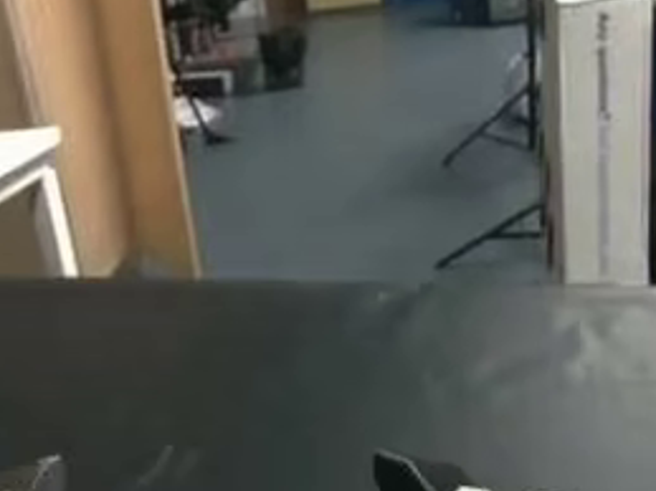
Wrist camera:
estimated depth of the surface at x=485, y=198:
309.1 cm
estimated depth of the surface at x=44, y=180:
132.7 cm
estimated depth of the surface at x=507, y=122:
390.6 cm
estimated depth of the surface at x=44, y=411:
52.0 cm
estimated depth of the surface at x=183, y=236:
243.1 cm
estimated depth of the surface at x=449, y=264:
260.6 cm
